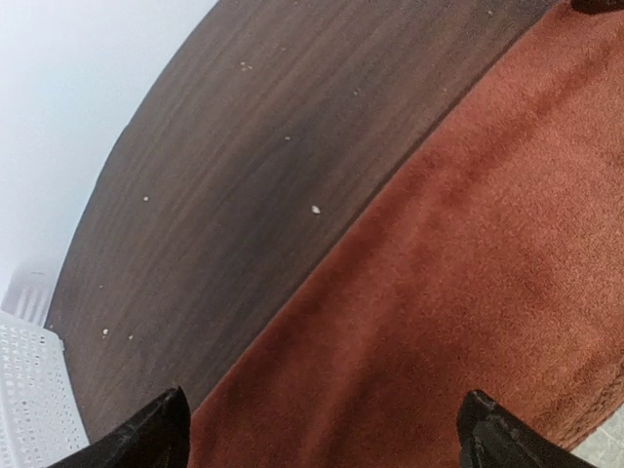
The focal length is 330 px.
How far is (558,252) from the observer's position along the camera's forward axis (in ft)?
0.362

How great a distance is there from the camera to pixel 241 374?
0.172 m

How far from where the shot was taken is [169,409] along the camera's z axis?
8.1 centimetres

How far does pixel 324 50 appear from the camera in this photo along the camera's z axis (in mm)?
195

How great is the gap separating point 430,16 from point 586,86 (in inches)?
4.01

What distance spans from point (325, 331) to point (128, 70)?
34.3 centimetres

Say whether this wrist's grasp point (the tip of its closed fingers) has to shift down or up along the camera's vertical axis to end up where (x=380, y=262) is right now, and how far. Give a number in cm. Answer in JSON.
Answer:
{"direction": "up", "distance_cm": 4.4}

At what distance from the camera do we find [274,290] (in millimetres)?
178

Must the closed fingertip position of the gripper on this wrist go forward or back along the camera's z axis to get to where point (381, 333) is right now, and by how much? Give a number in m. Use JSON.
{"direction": "forward", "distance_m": 0.046}

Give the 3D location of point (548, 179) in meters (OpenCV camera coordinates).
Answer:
(0.098, -0.027, 0.116)

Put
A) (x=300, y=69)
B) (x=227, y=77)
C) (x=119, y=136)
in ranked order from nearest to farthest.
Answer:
1. (x=300, y=69)
2. (x=227, y=77)
3. (x=119, y=136)

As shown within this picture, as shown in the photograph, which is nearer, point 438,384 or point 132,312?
point 438,384

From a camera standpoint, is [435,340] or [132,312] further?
[132,312]

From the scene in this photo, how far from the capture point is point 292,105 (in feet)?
0.648

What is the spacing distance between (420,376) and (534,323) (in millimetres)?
52

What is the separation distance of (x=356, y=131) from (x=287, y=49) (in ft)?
0.335

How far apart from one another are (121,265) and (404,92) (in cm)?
27.4

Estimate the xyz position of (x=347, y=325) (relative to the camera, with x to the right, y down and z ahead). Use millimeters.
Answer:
(12, 37, 148)

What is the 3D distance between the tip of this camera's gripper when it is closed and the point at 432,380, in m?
0.055

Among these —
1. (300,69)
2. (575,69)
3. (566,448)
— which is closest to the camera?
(566,448)

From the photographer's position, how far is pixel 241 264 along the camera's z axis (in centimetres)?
19.2

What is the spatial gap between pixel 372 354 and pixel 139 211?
0.239m

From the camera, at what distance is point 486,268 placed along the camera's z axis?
4.85 inches

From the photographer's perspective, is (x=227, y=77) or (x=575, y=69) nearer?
(x=575, y=69)

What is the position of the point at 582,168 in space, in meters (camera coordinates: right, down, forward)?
(0.114, -0.033, 0.109)

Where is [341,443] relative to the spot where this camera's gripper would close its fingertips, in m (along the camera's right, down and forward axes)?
(0.009, 0.042, 0.044)

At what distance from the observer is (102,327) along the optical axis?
271 mm
